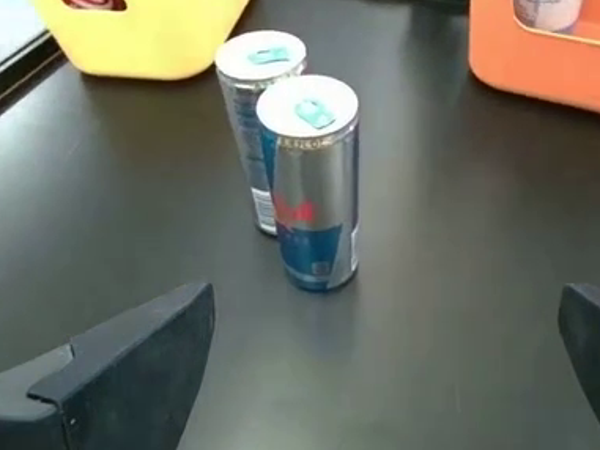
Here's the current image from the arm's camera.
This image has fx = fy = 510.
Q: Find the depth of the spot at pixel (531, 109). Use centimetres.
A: 46.1 centimetres
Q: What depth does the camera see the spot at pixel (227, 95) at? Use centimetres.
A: 29.8 centimetres
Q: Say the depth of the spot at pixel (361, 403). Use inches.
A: 11.6 inches
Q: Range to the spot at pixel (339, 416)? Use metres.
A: 0.292 metres
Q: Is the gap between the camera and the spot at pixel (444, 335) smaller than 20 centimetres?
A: no
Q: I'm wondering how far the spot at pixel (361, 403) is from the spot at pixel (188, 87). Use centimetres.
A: 36.1 centimetres
